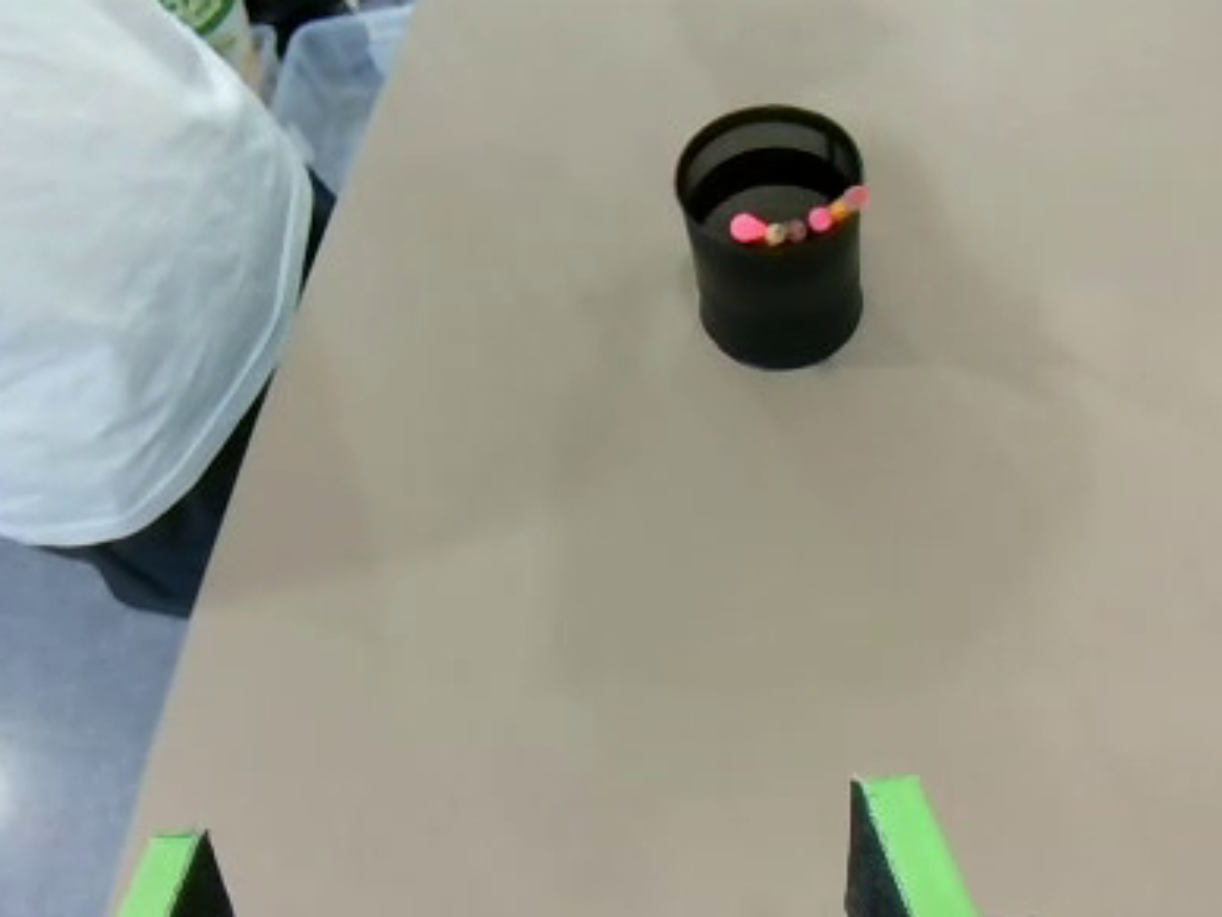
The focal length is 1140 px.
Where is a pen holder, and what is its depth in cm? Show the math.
Position in the image: (779, 307)
Edges: (770, 108), (770, 367)
Size in the image = 367 − 108 = 259 px
True size ≈ 12.4 cm
Depth = focal length × true size ÷ size in the image = 1140 × 12.4 ÷ 259 = 54.6 cm
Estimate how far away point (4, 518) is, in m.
0.743
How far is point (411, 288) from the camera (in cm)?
62.1
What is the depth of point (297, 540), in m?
0.574
